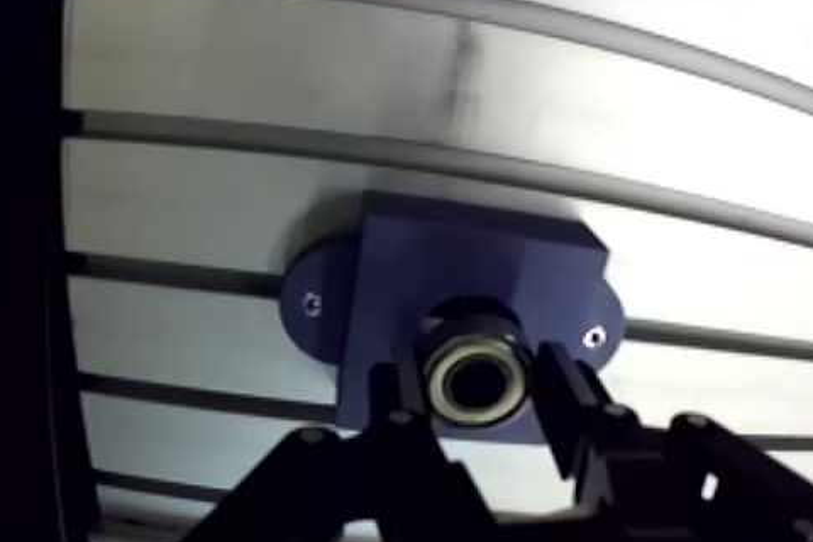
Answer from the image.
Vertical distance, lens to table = 19.7 cm
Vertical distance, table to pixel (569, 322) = 2.5 cm
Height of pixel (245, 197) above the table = 0.0 cm
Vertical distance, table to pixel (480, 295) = 2.4 cm
